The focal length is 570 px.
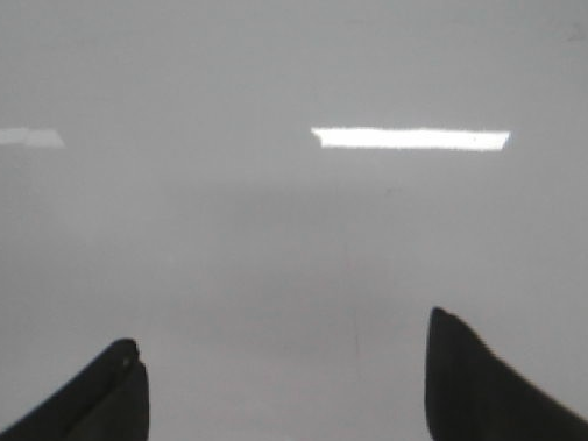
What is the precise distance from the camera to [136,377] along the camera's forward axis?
4.20 inches

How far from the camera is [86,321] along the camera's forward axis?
14.39 inches

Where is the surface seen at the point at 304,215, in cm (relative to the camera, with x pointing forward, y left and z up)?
(34.4, -0.6, 0.3)

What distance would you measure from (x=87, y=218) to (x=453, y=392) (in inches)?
11.99

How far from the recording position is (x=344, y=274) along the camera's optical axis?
1.129 ft

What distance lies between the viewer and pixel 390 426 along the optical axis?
0.348 m

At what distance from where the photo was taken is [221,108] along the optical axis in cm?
34.4

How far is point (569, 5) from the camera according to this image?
32.1cm

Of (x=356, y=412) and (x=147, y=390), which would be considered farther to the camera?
(x=356, y=412)

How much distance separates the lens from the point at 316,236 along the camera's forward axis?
34.4 centimetres

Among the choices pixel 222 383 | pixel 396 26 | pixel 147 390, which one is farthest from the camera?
pixel 222 383

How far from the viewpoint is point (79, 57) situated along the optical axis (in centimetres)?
35.2

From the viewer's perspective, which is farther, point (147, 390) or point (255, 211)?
point (255, 211)

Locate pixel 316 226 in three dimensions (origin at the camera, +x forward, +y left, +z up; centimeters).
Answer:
(34.4, -1.3, -0.3)

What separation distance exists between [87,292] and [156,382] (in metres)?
0.072

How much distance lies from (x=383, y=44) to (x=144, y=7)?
0.145 m

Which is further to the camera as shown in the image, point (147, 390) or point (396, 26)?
point (396, 26)

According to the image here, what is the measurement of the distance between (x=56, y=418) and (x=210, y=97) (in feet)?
0.927

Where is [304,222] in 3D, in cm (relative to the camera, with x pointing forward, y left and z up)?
(34.4, -0.6, -0.1)

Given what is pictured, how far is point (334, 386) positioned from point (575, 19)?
0.250 meters

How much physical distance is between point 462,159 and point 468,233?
0.139 ft

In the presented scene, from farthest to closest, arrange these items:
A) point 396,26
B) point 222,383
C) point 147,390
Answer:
point 222,383 → point 396,26 → point 147,390

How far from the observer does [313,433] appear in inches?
13.92
